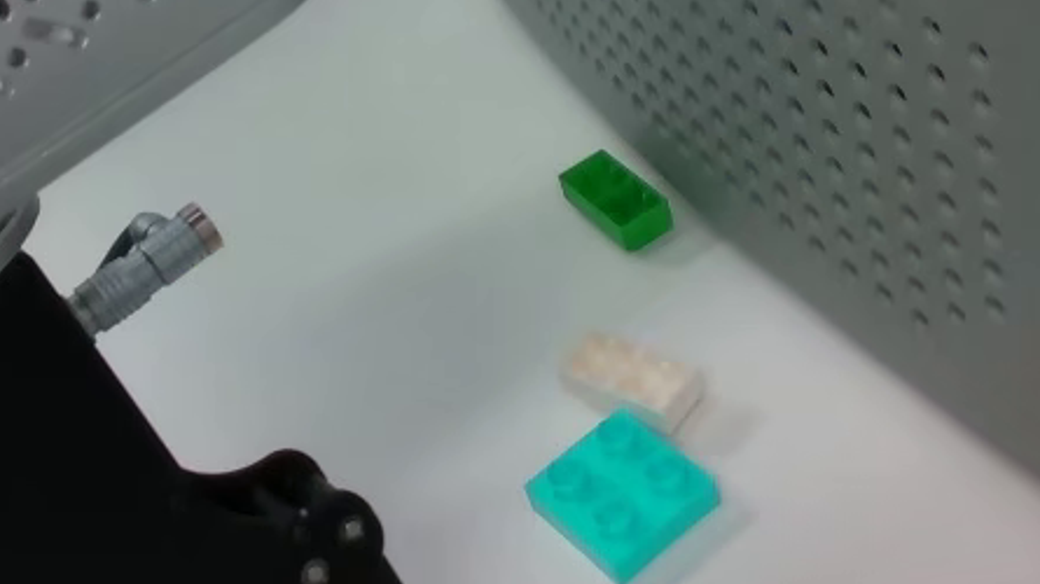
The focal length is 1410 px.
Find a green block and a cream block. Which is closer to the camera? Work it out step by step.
Green block: pixel (615, 202), depth ≈ 38.9 cm
Cream block: pixel (636, 377), depth ≈ 34.7 cm
Compare the depths: 34.7 < 38.9
Closer: cream block
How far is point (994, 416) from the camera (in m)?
0.294
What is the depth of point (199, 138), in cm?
50.0
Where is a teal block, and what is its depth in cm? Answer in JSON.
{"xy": [620, 494], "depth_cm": 32.2}
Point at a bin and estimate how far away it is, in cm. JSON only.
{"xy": [779, 12], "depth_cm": 27.6}
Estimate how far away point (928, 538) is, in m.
0.299
